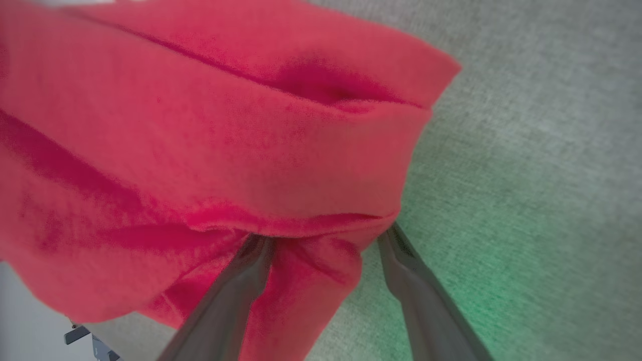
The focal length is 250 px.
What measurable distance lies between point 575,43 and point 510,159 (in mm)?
45

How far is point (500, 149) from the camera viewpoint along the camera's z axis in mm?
91

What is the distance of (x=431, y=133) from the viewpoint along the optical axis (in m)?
0.095

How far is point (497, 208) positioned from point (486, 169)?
0.051ft

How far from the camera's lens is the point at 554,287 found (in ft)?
0.299

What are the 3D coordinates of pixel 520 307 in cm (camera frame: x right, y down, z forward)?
(8.0, 5.1, 9.5)

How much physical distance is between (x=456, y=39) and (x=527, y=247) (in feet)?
0.272

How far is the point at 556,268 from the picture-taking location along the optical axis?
0.090 meters

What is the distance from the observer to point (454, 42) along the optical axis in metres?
0.089

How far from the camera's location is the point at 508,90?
8.8 cm

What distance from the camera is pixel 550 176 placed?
8.8 cm

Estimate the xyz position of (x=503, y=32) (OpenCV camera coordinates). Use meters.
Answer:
(0.066, -0.054, 0.086)

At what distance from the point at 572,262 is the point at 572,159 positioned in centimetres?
3.9

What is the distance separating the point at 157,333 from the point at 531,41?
24.7 cm

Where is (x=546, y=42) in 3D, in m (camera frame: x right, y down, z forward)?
(0.081, -0.049, 0.084)

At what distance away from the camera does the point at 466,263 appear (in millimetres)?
98

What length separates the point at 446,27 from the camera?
89mm

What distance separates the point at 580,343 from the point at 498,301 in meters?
0.036
